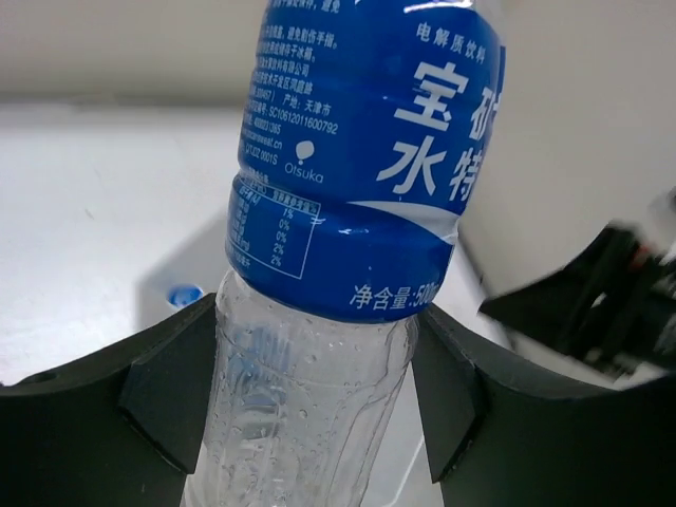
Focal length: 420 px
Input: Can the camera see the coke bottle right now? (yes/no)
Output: No.
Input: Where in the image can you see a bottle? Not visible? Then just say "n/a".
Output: (338, 255)
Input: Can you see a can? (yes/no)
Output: No.
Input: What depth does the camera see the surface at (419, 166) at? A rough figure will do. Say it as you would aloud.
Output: Nine centimetres.
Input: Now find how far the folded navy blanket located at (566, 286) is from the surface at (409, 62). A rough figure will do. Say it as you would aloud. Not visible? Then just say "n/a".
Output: n/a
